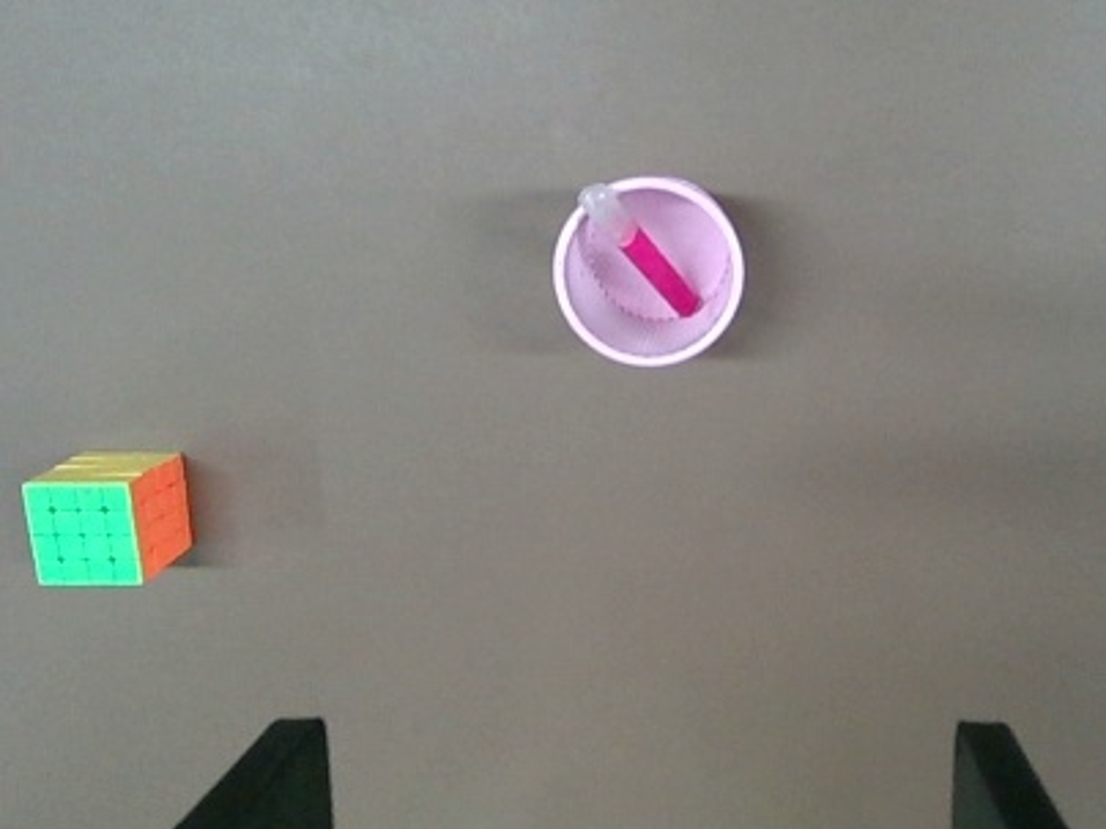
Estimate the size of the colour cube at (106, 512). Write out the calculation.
Actual span ≈ 7.6 cm
Edge pixels: (106, 452), (106, 584)
Span in the image = 584 - 452 = 132 px
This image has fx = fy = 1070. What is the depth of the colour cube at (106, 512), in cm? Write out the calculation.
Distance from the camera = focal length × actual span / span in the image = 1070 × 7.6 / 132 = 61.6 cm
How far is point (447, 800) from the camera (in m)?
0.675
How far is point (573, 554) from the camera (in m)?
0.636
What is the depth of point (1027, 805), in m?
0.124
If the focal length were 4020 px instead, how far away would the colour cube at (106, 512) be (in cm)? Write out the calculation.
Distance from the camera = focal length × actual span / span in the image = 4020 × 7.6 / 132 = 231.5 cm
